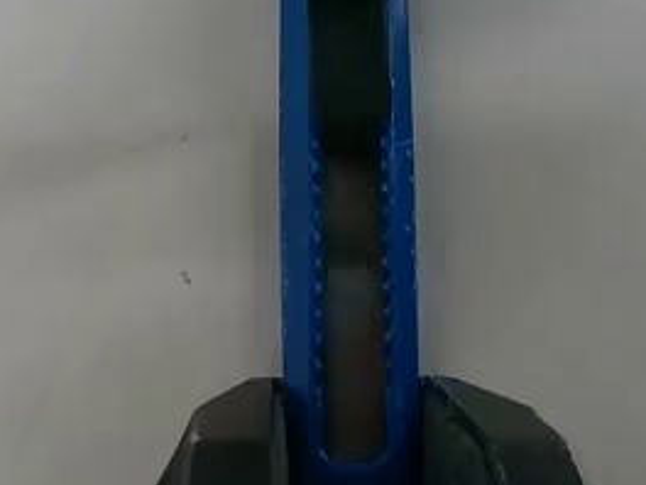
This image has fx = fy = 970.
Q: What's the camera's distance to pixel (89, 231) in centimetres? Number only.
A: 11.1
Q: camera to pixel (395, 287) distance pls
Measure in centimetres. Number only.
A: 9.9
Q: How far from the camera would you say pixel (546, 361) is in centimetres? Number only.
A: 10.1
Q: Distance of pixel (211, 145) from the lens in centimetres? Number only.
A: 11.4
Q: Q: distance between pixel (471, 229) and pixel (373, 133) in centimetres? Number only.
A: 1.5
